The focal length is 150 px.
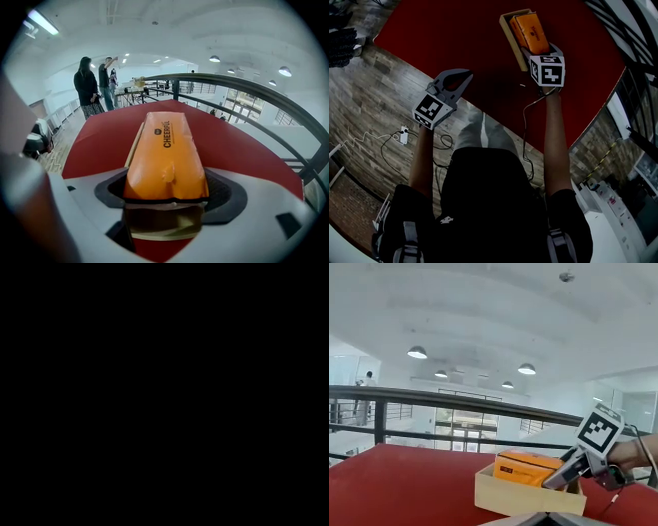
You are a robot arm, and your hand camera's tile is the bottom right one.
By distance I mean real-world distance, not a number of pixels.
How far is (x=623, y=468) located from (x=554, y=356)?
547.7cm

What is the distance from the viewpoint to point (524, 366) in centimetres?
445.1

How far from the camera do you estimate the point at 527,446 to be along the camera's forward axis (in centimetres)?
97.1

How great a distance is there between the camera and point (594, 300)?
8.838 feet

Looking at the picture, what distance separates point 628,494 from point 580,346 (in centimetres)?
440.7

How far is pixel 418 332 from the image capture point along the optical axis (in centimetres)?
545.7

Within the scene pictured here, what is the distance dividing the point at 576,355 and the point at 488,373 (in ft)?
12.139

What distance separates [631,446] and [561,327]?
446.4cm

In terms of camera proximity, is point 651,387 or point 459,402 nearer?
point 459,402

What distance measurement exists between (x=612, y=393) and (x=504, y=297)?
4.036 metres

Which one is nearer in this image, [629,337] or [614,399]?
[629,337]

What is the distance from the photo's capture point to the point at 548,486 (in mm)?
237

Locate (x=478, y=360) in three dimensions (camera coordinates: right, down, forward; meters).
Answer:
(-0.614, -1.358, 6.418)

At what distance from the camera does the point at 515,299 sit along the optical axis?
3504 mm

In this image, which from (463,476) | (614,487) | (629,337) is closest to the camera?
(614,487)

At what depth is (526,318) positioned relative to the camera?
3.998 m

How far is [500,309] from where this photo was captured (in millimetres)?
3944

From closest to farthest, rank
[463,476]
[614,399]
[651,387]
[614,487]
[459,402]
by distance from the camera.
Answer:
1. [614,487]
2. [463,476]
3. [459,402]
4. [651,387]
5. [614,399]

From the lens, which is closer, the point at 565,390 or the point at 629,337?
the point at 629,337

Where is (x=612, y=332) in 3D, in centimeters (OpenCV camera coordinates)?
(250.1, -159.6, 273.7)

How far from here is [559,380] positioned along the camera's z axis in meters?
4.697

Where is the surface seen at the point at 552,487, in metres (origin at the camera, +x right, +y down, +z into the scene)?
(0.104, 0.175, 0.232)

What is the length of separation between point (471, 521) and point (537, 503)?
140 mm
